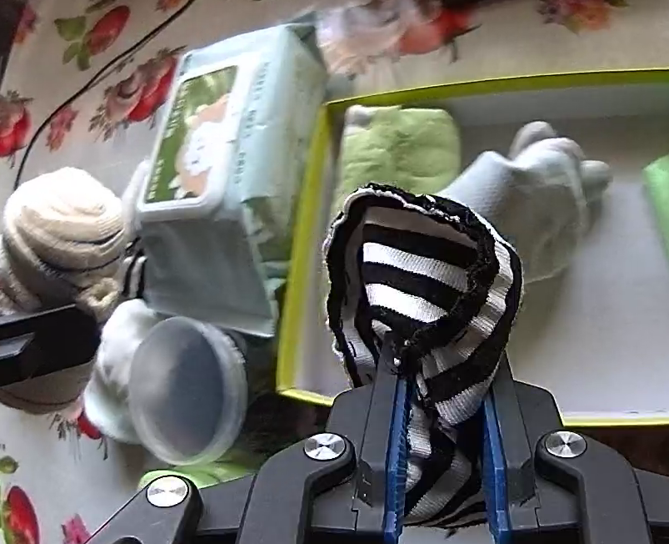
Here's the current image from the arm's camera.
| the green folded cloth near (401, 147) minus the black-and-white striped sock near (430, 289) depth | 126 millimeters. |
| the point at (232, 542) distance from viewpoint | 73 millimeters. |
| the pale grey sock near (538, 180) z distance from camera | 178 millimeters. |
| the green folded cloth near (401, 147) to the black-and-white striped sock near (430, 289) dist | 141 millimeters. |
